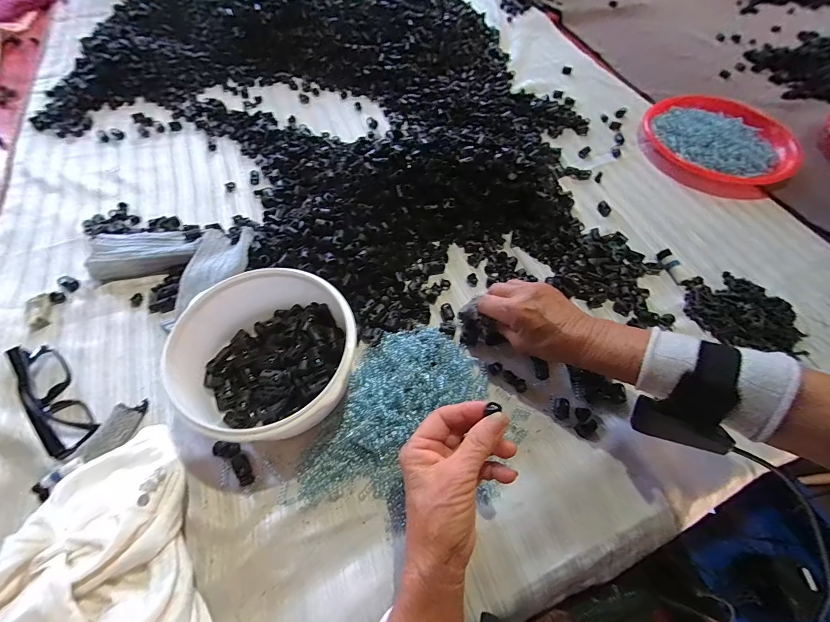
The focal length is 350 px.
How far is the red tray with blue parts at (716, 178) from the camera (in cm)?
50.9
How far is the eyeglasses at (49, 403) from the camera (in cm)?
35.1
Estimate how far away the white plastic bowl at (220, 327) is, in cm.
34.7
